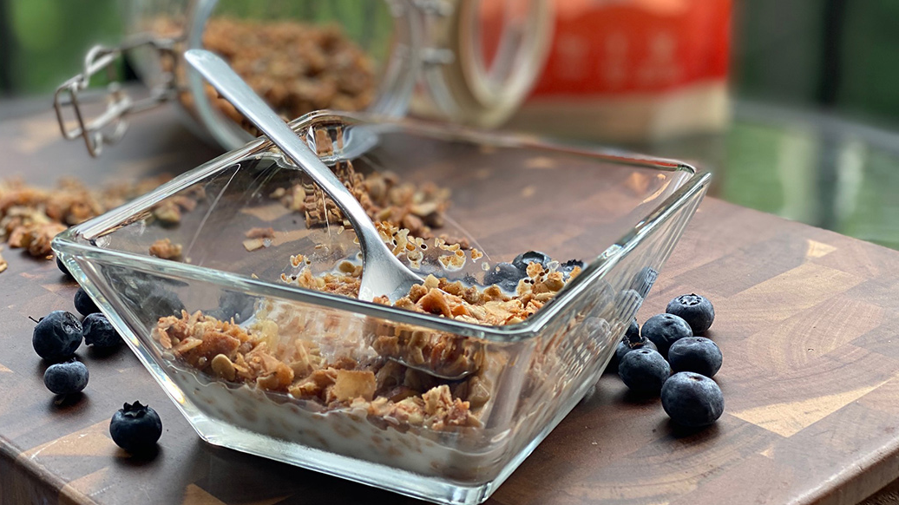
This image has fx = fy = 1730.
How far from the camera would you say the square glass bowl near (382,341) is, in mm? 451
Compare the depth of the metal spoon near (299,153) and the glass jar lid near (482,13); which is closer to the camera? metal spoon
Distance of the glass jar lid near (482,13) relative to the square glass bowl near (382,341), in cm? 37.7
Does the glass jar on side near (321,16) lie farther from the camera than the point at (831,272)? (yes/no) Yes.
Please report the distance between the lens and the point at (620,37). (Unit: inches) 31.1
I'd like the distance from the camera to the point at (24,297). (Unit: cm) 55.6
